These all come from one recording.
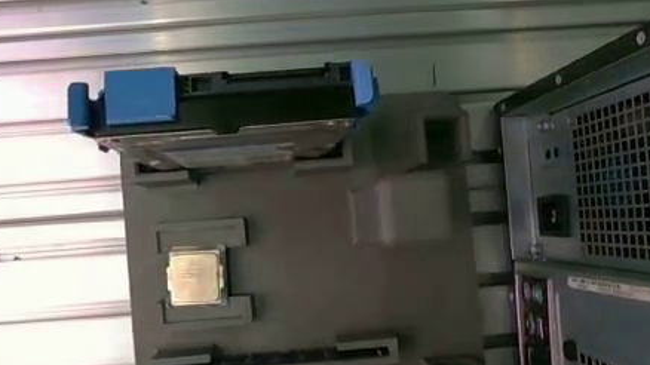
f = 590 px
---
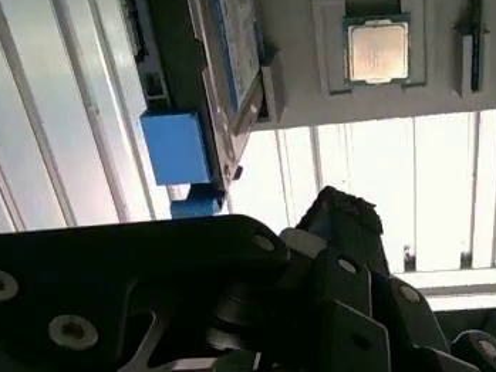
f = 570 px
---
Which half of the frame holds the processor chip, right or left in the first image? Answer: Left.
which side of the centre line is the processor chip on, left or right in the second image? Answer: Right.
